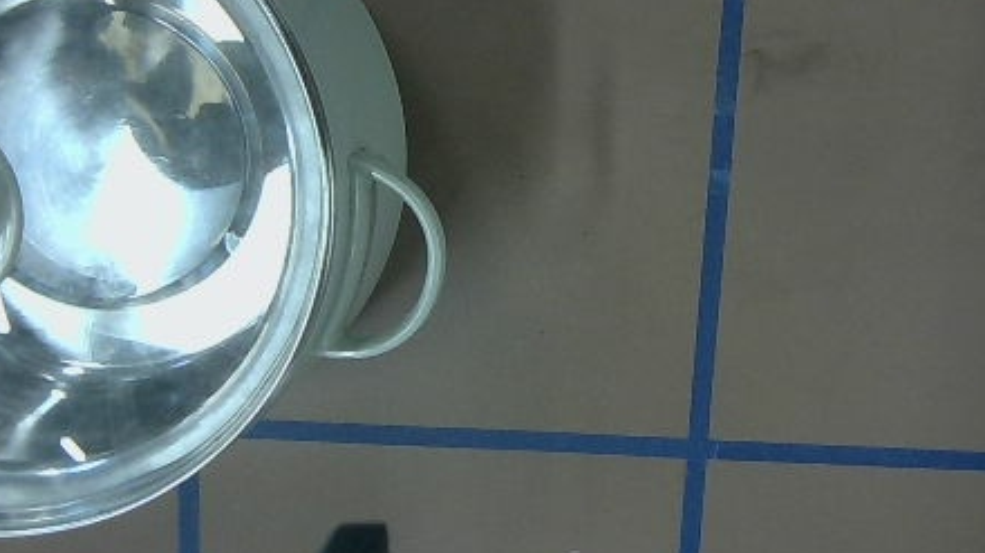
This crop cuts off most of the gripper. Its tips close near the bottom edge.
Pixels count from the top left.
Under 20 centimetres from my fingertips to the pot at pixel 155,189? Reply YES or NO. NO
